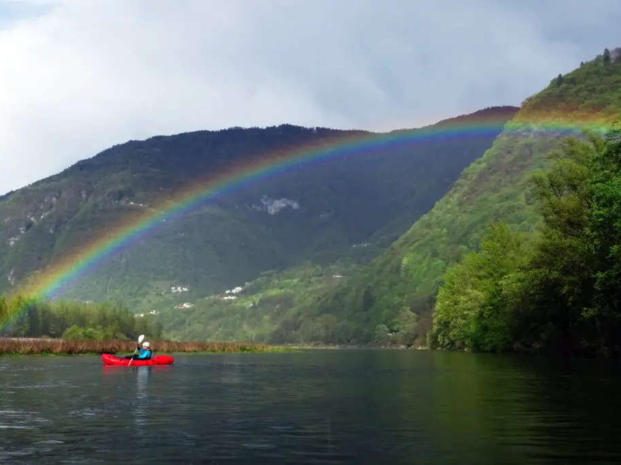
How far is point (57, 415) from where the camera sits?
3237cm

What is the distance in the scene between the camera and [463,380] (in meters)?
54.2

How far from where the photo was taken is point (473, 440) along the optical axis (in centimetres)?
2416

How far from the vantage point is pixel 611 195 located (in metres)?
61.3

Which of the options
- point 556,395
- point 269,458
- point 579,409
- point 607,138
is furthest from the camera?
point 607,138

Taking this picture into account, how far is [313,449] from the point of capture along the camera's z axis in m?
23.2

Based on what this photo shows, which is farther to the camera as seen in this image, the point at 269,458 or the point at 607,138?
the point at 607,138

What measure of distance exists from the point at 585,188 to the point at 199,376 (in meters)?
42.7

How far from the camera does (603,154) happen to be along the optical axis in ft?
223

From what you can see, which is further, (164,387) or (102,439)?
(164,387)

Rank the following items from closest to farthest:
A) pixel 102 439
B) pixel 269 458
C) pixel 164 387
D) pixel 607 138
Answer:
pixel 269 458 < pixel 102 439 < pixel 164 387 < pixel 607 138

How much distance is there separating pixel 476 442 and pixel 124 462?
10728 mm

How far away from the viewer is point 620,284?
68.0 m

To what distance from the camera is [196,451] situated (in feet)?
74.6

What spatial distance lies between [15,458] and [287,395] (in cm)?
2271

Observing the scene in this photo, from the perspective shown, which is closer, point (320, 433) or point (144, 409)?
point (320, 433)

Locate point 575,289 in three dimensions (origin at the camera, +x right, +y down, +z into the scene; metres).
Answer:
(27.29, 5.82, 78.51)

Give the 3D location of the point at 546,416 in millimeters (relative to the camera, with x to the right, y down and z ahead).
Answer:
(9376, 7318, 30332)

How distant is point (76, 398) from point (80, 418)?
10.1 meters

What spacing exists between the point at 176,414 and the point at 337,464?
14.2 m

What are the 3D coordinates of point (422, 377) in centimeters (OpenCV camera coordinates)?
(879, 1136, 5966)

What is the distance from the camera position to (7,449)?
2323 centimetres

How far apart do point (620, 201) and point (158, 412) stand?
42390mm
